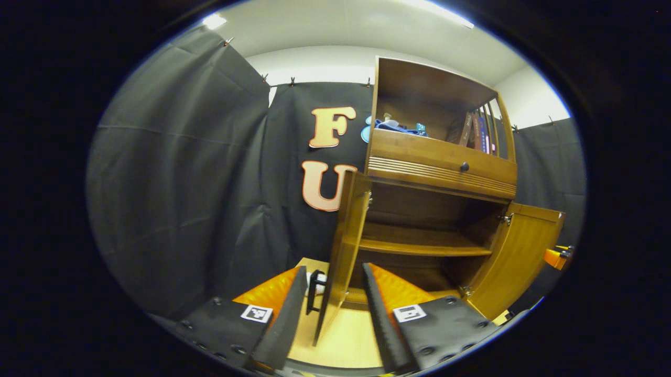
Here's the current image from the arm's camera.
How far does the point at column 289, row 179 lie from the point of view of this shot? Roughly 42.6 in.
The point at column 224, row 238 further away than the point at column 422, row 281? Yes
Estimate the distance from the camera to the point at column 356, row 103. 38.8 in.
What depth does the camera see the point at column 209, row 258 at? Somewhere near 23.4 in.
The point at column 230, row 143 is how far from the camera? Approximately 28.7 in.
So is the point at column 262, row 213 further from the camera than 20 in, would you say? Yes
